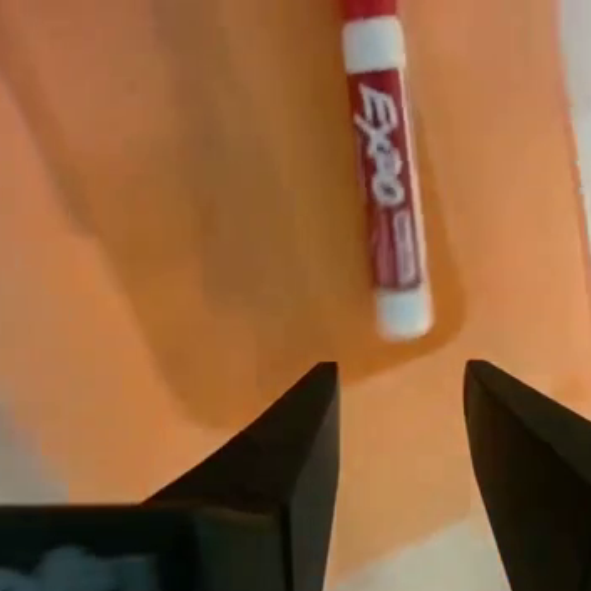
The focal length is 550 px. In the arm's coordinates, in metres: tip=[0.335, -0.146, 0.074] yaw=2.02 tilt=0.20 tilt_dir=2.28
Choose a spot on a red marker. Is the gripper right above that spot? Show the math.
Red marker: pixel (380, 171)
Where the gripper would land: (345, 283)
Error right in the image ~ 0.007 m
Error up in the image ~ 0.038 m
Image right, in the arm's axes = (cos(yaw), sin(yaw)) = (cos(2.02), sin(2.02)) = (-0.434, 0.901)
Image up, in the arm's axes = (-sin(yaw), cos(yaw)) = (-0.901, -0.434)
Move = error right * image right + error up * image up = 0.007 * (-0.434, 0.901) + 0.038 * (-0.901, -0.434) = (-0.037, -0.010) m
New position = tip + move = (0.335, -0.146) + (-0.037, -0.010) = (0.298, -0.156) m
Distance to move = sqrt((-0.037)**2 + (-0.010)**2) = 0.038 m
Lined up (within 0.02 m)? 0.038 >= 0.02, so no
